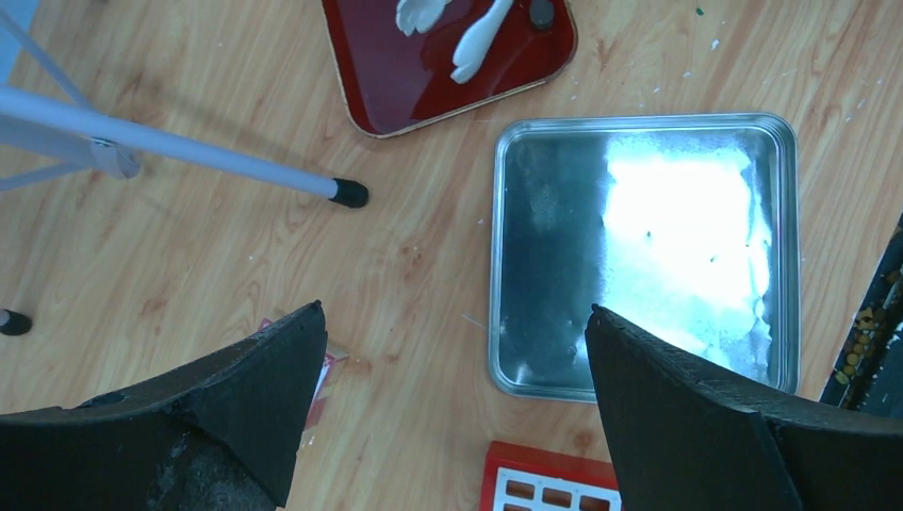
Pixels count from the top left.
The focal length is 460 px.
Q1. Would someone who claims the silver tray @ 644,213 lies right of the image centre be mistaken? Return JSON.
A1. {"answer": "no"}

Q2. Should someone behind the camera, looking the same way, grab the silver tray @ 644,213 with their right or left hand to avoid reaching across their body? Return JSON.
A2. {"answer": "right"}

